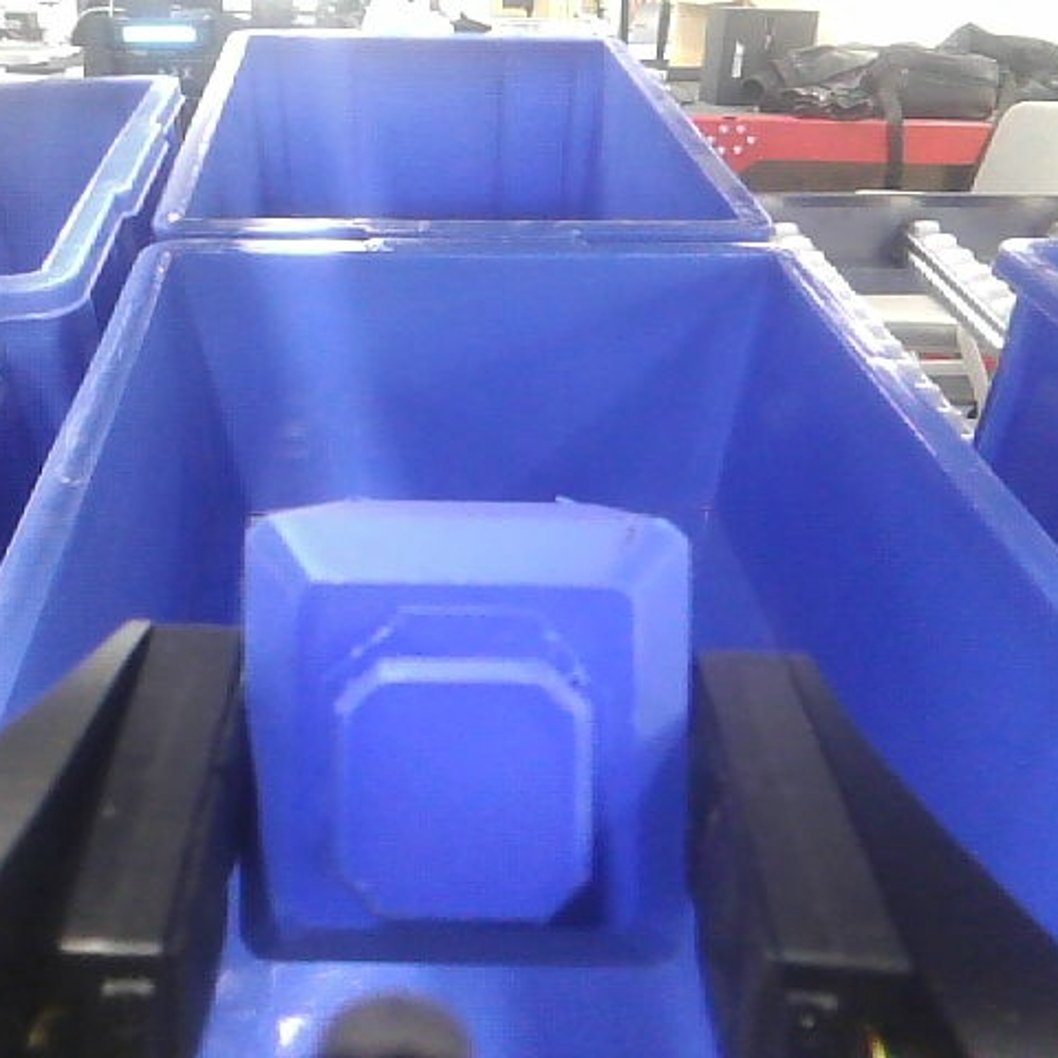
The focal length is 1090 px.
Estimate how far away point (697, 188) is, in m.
0.70
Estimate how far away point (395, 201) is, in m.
1.01
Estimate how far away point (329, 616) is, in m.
0.09
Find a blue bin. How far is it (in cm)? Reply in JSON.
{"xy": [327, 133], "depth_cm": 98.3}
